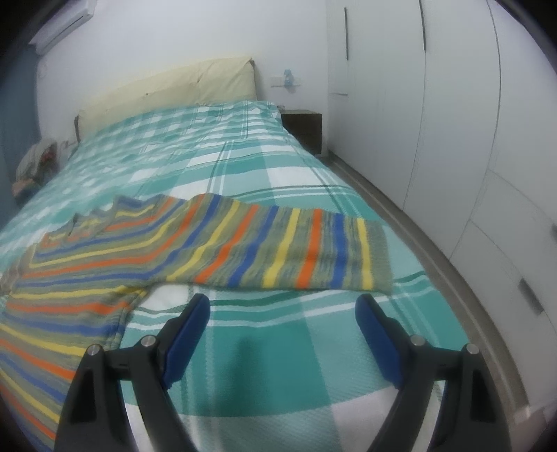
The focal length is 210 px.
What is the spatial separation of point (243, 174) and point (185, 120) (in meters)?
1.144

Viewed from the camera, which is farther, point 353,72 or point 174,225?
point 353,72

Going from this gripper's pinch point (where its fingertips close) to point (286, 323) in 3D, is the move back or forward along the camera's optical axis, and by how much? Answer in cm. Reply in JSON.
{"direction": "forward", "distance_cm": 2.5}

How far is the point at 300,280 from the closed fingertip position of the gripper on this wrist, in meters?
0.053

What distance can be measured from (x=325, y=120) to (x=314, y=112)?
0.834 feet

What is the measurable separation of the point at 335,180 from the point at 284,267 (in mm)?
193

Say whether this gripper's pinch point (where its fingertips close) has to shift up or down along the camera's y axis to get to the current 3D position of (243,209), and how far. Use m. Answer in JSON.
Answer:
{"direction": "up", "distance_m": 0.073}

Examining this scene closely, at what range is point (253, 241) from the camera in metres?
0.219

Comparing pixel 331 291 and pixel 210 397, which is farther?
pixel 331 291

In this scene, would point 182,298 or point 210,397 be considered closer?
point 210,397

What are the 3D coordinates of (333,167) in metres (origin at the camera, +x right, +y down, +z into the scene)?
(0.420, -0.589, 1.669)

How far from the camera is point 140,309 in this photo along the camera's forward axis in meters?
0.159

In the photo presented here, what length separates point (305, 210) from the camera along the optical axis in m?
0.252

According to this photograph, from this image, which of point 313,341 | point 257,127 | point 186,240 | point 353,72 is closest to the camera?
point 313,341

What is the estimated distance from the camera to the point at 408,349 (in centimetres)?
6.2

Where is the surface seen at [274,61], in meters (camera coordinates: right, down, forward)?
(-0.063, -1.452, 1.300)

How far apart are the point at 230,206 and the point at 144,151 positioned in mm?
878

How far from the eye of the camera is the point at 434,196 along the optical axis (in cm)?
73.9

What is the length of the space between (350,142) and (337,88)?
491mm

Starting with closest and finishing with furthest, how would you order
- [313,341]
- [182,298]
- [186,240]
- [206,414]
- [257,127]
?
[206,414], [313,341], [182,298], [186,240], [257,127]

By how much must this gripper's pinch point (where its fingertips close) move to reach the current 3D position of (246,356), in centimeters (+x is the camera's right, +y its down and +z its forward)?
(-2.7, 4.6, 0.4)

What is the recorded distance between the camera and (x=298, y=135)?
1.427m

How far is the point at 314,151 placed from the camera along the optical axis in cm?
152.1

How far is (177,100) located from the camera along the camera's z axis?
1190 mm

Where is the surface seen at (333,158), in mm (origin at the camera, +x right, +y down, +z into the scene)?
(457, -724, 1793)

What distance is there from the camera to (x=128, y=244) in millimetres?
230

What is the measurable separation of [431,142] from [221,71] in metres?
1.439
